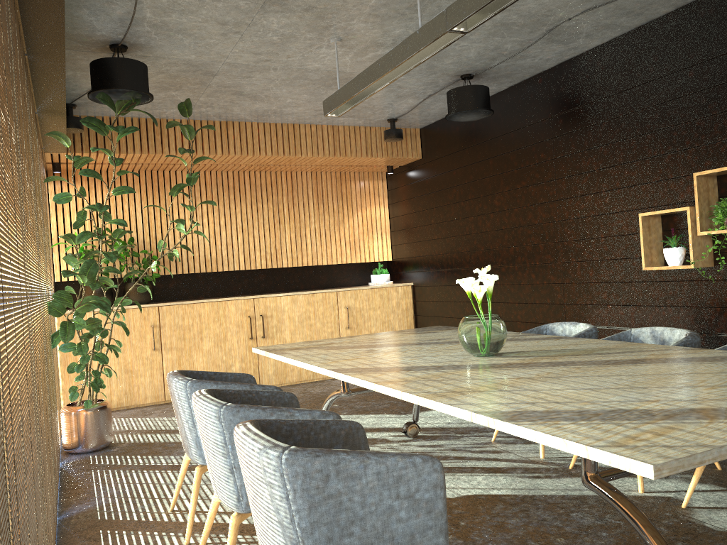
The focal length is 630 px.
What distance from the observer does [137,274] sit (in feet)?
27.2

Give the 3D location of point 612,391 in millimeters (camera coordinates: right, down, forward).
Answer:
(1008, 482, 2551)

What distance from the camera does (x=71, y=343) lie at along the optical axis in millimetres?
5671

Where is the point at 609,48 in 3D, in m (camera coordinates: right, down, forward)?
(2.31, -2.10, 5.90)

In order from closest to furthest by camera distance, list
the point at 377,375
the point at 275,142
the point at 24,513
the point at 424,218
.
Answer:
the point at 24,513 < the point at 377,375 < the point at 275,142 < the point at 424,218

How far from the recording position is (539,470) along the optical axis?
445 cm

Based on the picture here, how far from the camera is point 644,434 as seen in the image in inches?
75.3

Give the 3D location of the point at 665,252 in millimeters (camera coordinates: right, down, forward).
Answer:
(2507, -168, 5224)

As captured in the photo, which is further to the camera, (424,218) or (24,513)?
(424,218)

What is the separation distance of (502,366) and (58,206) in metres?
6.76

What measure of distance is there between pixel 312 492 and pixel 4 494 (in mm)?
916

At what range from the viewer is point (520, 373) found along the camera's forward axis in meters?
3.10

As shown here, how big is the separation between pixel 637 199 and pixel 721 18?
1582 mm

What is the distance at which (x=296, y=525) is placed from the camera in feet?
6.69

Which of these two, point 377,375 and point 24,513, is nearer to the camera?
point 24,513

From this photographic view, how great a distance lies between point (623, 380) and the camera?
275 cm

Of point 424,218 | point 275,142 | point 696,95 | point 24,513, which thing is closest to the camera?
point 24,513

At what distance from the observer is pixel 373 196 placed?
9.99 m

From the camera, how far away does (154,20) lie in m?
4.77

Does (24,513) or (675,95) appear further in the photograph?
(675,95)

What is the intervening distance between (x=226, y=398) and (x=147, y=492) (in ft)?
5.59

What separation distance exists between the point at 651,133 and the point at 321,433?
4.39m

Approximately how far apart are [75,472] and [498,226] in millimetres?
5154
